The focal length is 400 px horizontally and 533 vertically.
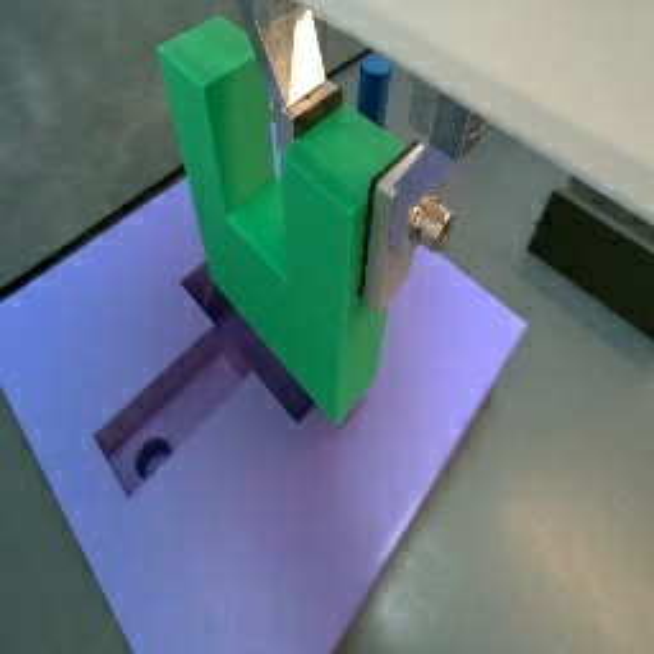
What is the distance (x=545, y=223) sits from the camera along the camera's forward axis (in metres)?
0.33

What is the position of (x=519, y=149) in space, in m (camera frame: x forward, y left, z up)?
(0.420, -0.212, 0.143)

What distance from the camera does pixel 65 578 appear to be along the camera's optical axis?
21.4cm

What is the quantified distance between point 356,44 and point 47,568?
49.8cm

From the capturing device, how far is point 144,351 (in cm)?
22.1

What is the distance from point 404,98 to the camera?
0.46 metres

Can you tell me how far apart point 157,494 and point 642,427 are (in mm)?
307

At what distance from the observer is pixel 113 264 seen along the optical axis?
0.822 feet

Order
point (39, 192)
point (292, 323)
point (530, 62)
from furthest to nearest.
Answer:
point (39, 192), point (292, 323), point (530, 62)

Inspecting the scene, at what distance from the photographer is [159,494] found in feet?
0.60

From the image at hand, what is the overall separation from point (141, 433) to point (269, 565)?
97 mm

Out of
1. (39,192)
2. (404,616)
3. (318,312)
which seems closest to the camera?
(318,312)

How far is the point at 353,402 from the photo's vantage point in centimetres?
19.2

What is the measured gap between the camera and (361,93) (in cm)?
29.7

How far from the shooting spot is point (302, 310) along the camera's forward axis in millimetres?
162

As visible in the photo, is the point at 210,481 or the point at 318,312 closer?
the point at 318,312

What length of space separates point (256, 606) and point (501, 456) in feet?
0.57

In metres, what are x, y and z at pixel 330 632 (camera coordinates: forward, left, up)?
(0.159, -0.005, -0.091)

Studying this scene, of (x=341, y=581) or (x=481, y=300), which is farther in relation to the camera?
(x=481, y=300)

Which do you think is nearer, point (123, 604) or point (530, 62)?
point (530, 62)

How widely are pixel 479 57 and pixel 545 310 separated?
0.966 feet

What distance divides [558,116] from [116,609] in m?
0.19

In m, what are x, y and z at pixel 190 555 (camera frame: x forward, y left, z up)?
(0.172, 0.056, -0.073)
